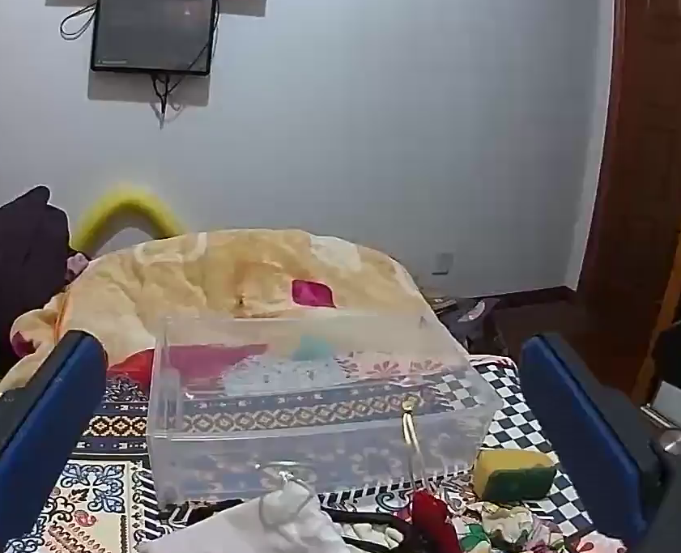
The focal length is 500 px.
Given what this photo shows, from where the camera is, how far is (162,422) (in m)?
0.32

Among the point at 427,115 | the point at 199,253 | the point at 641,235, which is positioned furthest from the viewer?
the point at 641,235

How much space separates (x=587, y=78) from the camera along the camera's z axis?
7.062 ft

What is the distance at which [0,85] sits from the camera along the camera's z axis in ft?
4.22

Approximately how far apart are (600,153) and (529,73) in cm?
62.0

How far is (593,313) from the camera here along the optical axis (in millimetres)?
2388

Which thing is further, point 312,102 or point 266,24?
point 312,102

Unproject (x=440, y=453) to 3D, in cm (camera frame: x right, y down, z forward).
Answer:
(7.8, 14.1, 37.1)

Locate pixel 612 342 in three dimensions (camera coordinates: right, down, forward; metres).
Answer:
(1.317, 0.368, 2.163)

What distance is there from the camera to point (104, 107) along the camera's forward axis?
1.45m

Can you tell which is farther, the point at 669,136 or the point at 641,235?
the point at 641,235

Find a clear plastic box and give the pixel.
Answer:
(322, 400)

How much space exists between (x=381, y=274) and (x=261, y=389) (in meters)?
0.65

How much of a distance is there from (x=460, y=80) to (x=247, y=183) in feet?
3.16

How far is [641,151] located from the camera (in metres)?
2.00

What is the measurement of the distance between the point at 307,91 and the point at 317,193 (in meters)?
0.38

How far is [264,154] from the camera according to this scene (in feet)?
5.63

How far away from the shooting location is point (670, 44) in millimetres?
1727

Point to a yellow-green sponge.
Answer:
(512, 473)
